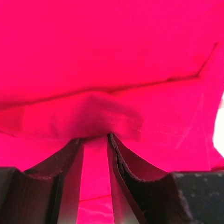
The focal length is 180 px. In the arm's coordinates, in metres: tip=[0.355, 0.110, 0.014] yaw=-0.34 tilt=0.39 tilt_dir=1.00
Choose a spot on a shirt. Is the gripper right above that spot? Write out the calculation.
Shirt: at (83, 56)
Spot straight below the gripper: (94, 137)
Offset right in the image ≈ -0.007 m
Offset up in the image ≈ 0.064 m
Image right, in the arm's axes = (cos(yaw), sin(yaw)) = (cos(-0.34), sin(-0.34)) = (0.943, -0.333)
Image up, in the arm's axes = (-sin(yaw), cos(yaw)) = (0.333, 0.943)
Move = offset right · image right + offset up · image up = -0.007 · (0.943, -0.333) + 0.064 · (0.333, 0.943) = (0.015, 0.063) m
Goal = tip + move = (0.355, 0.110) + (0.015, 0.063) = (0.370, 0.173) m
Length of the move = √(0.015² + 0.063²) = 0.065 m
Lined up (within 0.02 m)? 0.065 ≥ 0.02, so no
